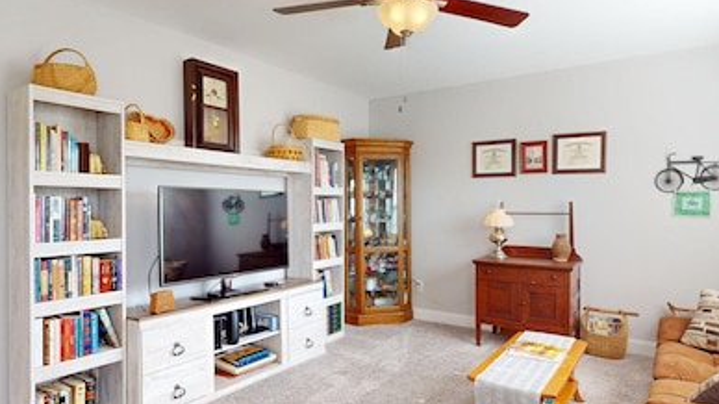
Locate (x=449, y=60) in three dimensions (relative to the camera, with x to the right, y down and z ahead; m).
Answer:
(0.77, -1.19, 3.90)

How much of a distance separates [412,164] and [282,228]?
1804mm

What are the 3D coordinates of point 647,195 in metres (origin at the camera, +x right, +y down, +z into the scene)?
(2.41, -0.05, 3.76)

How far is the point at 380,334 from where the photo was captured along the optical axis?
4374mm

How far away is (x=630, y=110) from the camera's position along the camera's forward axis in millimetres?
3813

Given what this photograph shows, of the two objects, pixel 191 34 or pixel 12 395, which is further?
pixel 191 34

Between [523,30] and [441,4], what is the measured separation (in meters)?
1.42

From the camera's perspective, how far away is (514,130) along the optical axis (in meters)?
4.40

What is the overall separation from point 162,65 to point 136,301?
160 cm

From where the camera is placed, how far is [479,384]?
2.27 m

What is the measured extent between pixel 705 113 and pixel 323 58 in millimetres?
3074

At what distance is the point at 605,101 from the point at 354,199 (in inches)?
96.7

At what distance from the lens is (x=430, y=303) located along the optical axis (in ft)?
16.1

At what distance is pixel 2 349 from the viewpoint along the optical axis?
2.51m

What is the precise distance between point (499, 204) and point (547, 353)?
2063mm

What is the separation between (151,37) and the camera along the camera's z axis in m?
3.22

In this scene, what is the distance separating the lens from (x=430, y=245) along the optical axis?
16.1 ft

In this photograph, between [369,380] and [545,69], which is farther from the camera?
[545,69]

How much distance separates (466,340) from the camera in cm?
417

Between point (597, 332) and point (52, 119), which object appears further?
point (597, 332)

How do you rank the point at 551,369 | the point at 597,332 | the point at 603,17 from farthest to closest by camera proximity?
the point at 597,332 → the point at 603,17 → the point at 551,369

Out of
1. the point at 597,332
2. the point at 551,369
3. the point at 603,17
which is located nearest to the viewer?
the point at 551,369

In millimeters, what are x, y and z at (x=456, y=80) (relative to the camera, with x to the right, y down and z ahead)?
(973, -1194, 4553)
